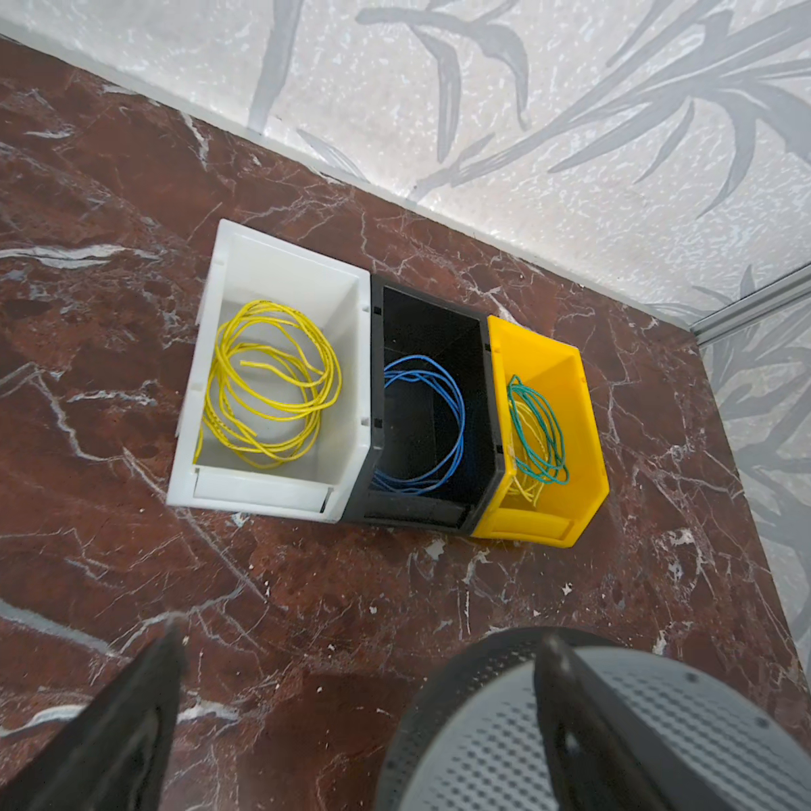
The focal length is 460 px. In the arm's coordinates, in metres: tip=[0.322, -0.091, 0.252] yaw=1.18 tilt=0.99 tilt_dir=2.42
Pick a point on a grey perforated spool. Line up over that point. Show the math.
Grey perforated spool: pixel (482, 770)
Where the gripper would land: (178, 649)
Gap right in the image ≈ 0.102 m
Gap up in the image ≈ -0.040 m
Image right, in the arm's axes = (cos(yaw), sin(yaw)) = (cos(1.18), sin(1.18)) = (0.381, 0.925)
Image up, in the arm's axes = (-sin(yaw), cos(yaw)) = (-0.925, 0.381)
Move = gap right × image right + gap up × image up = 0.102 × (0.381, 0.925) + (-0.040) × (-0.925, 0.381) = (0.076, 0.079) m
Target = tip + move = (0.322, -0.091) + (0.076, 0.079) = (0.398, -0.012) m
Distance to move = √(0.076² + 0.079²) = 0.110 m
Lined up before moving (within 0.02 m)? 0.110 ≥ 0.02, so no
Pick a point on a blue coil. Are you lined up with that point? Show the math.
Blue coil: pixel (436, 378)
Where the gripper would land: (178, 649)
Gap right in the image ≈ 0.188 m
Gap up in the image ≈ 0.207 m
Image right, in the arm's axes = (cos(yaw), sin(yaw)) = (cos(1.18), sin(1.18)) = (0.381, 0.925)
Image up, in the arm's axes = (-sin(yaw), cos(yaw)) = (-0.925, 0.381)
Move = gap right × image right + gap up × image up = 0.188 × (0.381, 0.925) + 0.207 × (-0.925, 0.381) = (-0.120, 0.253) m
Target = tip + move = (0.322, -0.091) + (-0.120, 0.253) = (0.202, 0.162) m
Distance to move = √((-0.120)² + 0.253²) = 0.280 m
Lined up (within 0.02 m)? 0.280 ≥ 0.02, so no
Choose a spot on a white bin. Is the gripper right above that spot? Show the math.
White bin: pixel (261, 265)
Where the gripper would land: (178, 649)
Gap right in the image ≈ 0.013 m
Gap up in the image ≈ 0.245 m
Image right, in the arm's axes = (cos(yaw), sin(yaw)) = (cos(1.18), sin(1.18)) = (0.381, 0.925)
Image up, in the arm's axes = (-sin(yaw), cos(yaw)) = (-0.925, 0.381)
Move = gap right × image right + gap up × image up = 0.013 × (0.381, 0.925) + 0.245 × (-0.925, 0.381) = (-0.222, 0.105) m
Target = tip + move = (0.322, -0.091) + (-0.222, 0.105) = (0.100, 0.014) m
Distance to move = √((-0.222)² + 0.105²) = 0.246 m
Lined up (within 0.02 m)? 0.246 ≥ 0.02, so no
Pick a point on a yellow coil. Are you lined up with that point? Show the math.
Yellow coil: pixel (234, 437)
Where the gripper would land: (178, 649)
Gap right in the image ≈ 0.018 m
Gap up in the image ≈ 0.135 m
Image right, in the arm's axes = (cos(yaw), sin(yaw)) = (cos(1.18), sin(1.18)) = (0.381, 0.925)
Image up, in the arm's axes = (-sin(yaw), cos(yaw)) = (-0.925, 0.381)
Move = gap right × image right + gap up × image up = 0.018 × (0.381, 0.925) + 0.135 × (-0.925, 0.381) = (-0.118, 0.068) m
Target = tip + move = (0.322, -0.091) + (-0.118, 0.068) = (0.204, -0.023) m
Distance to move = √((-0.118)² + 0.068²) = 0.136 m
Lined up (within 0.02 m)? 0.136 ≥ 0.02, so no
